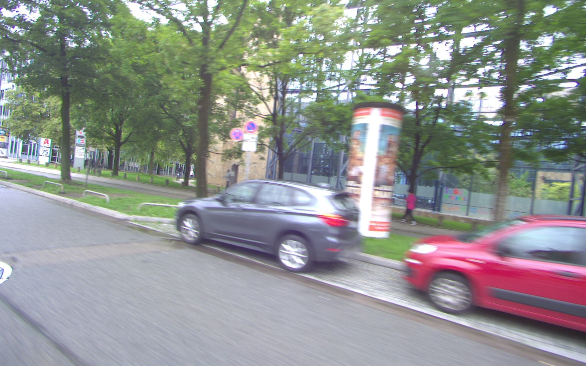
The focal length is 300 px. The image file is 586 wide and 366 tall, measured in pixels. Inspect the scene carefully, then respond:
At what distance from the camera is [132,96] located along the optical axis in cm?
2039

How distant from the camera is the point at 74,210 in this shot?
9.14 meters

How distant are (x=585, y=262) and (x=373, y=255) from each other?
3.72 m

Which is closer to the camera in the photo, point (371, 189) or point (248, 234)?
point (248, 234)

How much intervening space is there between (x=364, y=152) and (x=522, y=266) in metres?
5.19

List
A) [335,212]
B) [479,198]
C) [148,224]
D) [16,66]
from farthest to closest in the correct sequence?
[479,198], [16,66], [148,224], [335,212]

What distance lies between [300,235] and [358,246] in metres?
1.13

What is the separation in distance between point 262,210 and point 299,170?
26609 mm

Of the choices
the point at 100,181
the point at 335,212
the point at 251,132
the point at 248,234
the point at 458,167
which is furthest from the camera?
the point at 100,181

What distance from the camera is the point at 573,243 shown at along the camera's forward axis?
434 cm

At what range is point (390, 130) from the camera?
28.0 feet

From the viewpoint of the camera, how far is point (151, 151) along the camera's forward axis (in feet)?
115

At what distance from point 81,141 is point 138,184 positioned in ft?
62.5

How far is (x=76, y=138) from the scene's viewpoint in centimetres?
3309

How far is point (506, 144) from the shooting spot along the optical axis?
7245mm

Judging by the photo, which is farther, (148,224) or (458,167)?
(458,167)

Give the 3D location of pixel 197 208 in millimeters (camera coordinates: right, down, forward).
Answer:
(-2122, 369, 6619)

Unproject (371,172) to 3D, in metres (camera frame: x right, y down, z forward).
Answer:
(2.20, -0.52, 8.55)

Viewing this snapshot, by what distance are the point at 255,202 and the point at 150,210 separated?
17.0ft

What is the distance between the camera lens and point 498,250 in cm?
410

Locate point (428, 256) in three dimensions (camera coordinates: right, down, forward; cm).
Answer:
(200, 94, 451)

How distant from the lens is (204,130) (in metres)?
10.9
